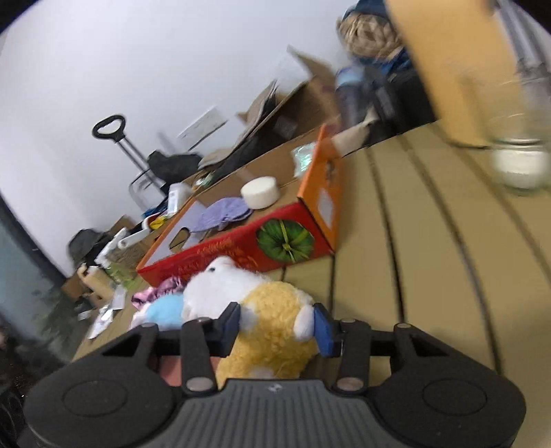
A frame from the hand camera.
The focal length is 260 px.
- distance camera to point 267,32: 26.6 inches
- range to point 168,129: 40.2 inches
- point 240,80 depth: 32.7 inches
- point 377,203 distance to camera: 10.3 inches
